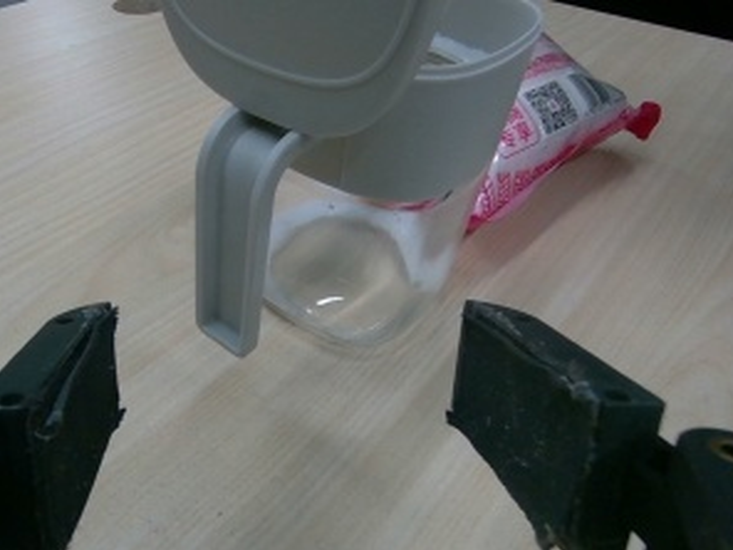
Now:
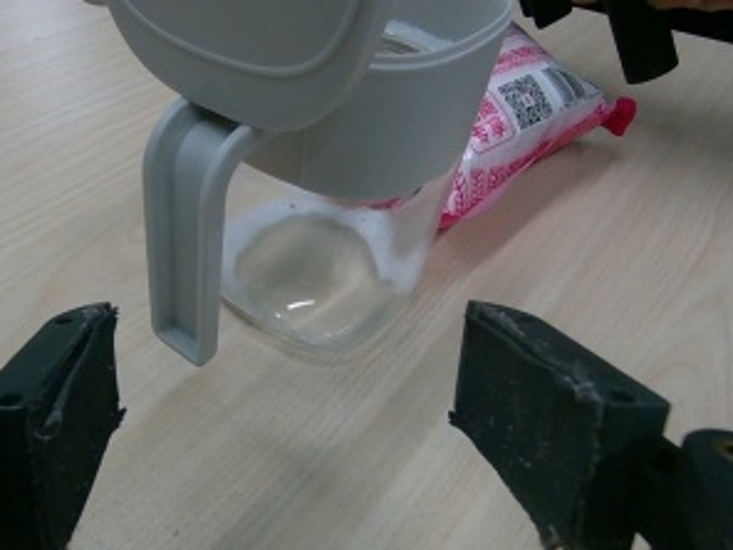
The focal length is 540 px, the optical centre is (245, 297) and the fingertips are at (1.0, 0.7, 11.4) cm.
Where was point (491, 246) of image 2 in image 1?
[517, 247]
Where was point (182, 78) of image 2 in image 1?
[234, 88]
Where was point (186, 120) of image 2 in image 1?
[236, 127]
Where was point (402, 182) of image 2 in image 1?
[436, 185]
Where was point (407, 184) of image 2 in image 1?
[440, 187]
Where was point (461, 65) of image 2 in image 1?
[496, 75]
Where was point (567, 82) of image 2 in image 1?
[592, 87]
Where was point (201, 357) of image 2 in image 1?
[243, 349]
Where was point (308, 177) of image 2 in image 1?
[347, 180]
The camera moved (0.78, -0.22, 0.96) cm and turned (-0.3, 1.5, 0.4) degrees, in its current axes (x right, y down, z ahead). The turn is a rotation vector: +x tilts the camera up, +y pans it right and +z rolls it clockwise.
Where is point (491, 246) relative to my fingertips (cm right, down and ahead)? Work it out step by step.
In image 1: (517, 247)
Lens distortion: small
With the camera's turn undone = (517, 247) rotated by (0.3, -1.5, -0.4) degrees = (499, 243)
Parallax in x = 499 - 491 = 8 px, too small to triangulate
Depth: about 23.3 cm
Right of the camera = (x - centre x) * depth / focal length = (491 - 245) * 23.3 / 540 = 10.6 cm
Down from the camera = (y - centre y) * depth / focal length = (246 - 297) * 23.3 / 540 = -2.2 cm
Offset = (right, down, depth) - fingertips = (10.6, -2.2, 23.3) - (1.0, 0.7, 11.4) = (9.6, -2.9, 11.9) cm
Would closing now pinch that exact spot? no
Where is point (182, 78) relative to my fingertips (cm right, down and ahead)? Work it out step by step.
In image 1: (234, 88)
Lens distortion: small
With the camera's turn undone = (234, 88) rotated by (0.3, -1.5, -0.4) degrees = (218, 85)
Parallax in x = 218 - 182 = 36 px
Pixels from centre = 218 - 245 = -27 px
Depth = (focal length * move right - pixels from centre * move ahead) / parallax = (540 * 0.78 - (-27) * 0.96) / 36 = (421.2 - (-25.92)) / 36 = 447.12 / 36 = 12.4 cm
Right of the camera = (x - centre x) * depth / focal length = (182 - 245) * 12.4 / 540 = -1.4 cm
Down from the camera = (y - centre y) * depth / focal length = (78 - 297) * 12.4 / 540 = -5.0 cm
Offset = (right, down, depth) - fingertips = (-1.4, -5.0, 12.4) - (1.0, 0.7, 11.4) = (-2.4, -5.7, 1.0) cm
Would closing now pinch that exact spot? no
